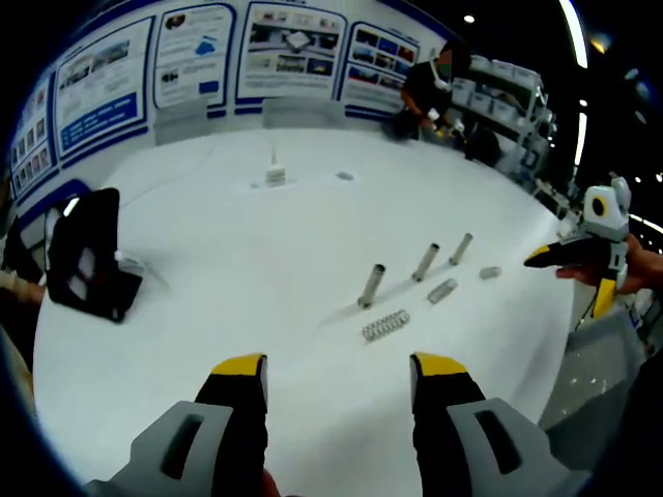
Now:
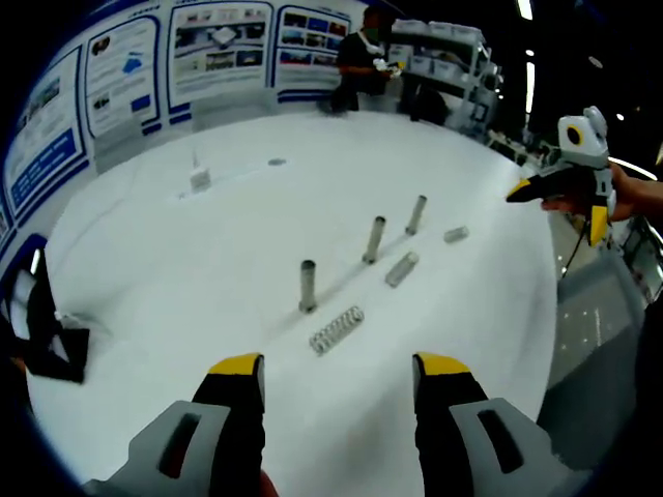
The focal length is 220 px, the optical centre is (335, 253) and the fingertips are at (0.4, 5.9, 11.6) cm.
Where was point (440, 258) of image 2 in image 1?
[474, 290]
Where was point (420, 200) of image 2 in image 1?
[466, 237]
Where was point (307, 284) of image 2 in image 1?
[373, 283]
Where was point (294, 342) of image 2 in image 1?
[347, 330]
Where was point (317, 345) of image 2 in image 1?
[369, 333]
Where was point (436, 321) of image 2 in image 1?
[462, 338]
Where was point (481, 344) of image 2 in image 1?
[492, 372]
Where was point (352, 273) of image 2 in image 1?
[403, 286]
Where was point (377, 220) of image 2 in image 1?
[432, 246]
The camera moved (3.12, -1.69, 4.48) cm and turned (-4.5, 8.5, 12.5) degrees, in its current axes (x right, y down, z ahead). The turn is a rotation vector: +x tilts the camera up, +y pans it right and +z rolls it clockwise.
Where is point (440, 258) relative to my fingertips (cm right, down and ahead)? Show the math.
Match in image 1: (474, 290)
Lens distortion: large, but it mostly cancels out here
Without the rotation = (474, 290) rotated by (4.5, -8.5, -12.5) degrees = (434, 245)
Parallax in y = 245 - 258 = -13 px
Pixels from centre = 245 - 253 = -8 px
Depth = (focal length × move down - pixels from centre × move ahead) / parallax = (220 × (-1.69) - (-8) × 4.48) / (-13) = (-371.8 - (-35.84)) / (-13) = -335.96 / (-13) = 25.8 cm
Right of the camera ≈ 13.5 cm
Down from the camera ≈ 0.6 cm
Offset = (right, down, depth) - fingertips = (13.5, 0.6, 25.8) - (0.4, 5.9, 11.6) = (13.1, -5.3, 14.2) cm
Would closing now pinch that exact spot? no
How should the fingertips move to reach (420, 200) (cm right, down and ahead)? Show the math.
Match in image 1: (466, 237)
Lens distortion: too large to triangulate
Estimated depth ≈ 26.0 cm
Right of the camera ≈ 10.8 cm
Down from the camera ≈ -6.8 cm
Offset = (right, down, depth) - fingertips = (10.8, -6.8, 26.0) - (0.4, 5.9, 11.6) = (10.4, -12.7, 14.4) cm
Would closing now pinch that exact spot? no
